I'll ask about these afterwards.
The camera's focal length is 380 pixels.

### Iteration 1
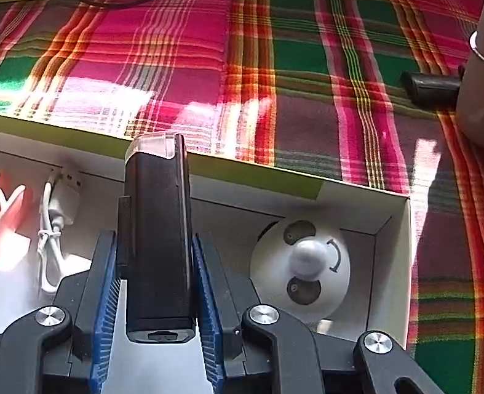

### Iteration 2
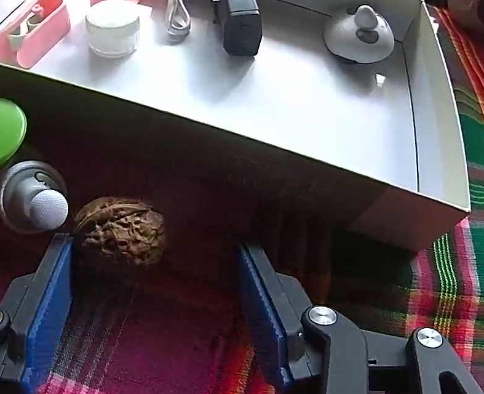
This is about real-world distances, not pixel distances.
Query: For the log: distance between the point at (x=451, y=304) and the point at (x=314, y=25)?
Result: 16.8cm
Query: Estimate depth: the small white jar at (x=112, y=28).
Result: 15.4cm
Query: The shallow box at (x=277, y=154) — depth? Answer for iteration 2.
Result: 11.6cm
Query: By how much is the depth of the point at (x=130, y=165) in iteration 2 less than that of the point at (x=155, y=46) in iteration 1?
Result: 9.2cm
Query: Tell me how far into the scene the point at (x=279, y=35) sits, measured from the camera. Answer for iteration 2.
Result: 19.8cm
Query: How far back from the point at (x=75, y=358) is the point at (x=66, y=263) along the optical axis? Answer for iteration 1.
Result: 8.3cm
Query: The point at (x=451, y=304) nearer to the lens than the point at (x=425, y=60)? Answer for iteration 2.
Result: yes
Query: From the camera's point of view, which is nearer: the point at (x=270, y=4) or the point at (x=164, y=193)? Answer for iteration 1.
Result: the point at (x=164, y=193)
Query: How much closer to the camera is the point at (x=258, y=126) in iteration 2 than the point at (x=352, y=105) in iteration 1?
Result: 5.4cm
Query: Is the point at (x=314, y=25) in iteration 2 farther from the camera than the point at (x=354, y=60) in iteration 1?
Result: no
